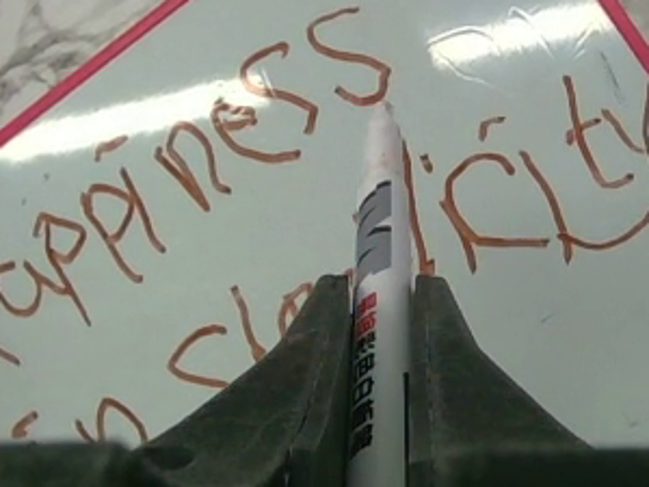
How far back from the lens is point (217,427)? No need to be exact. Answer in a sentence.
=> Along the camera's viewing axis, point (217,427) is 9 centimeters out.
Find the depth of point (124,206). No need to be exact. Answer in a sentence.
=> The estimated depth of point (124,206) from the camera is 37 centimeters.
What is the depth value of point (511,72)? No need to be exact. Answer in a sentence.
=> The range from the camera to point (511,72) is 32 centimeters.
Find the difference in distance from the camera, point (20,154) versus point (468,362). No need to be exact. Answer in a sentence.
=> Point (20,154) is farther from the camera than point (468,362) by 28 centimeters.
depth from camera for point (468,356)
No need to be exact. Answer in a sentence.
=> The z-distance from the camera to point (468,356) is 11 centimeters.
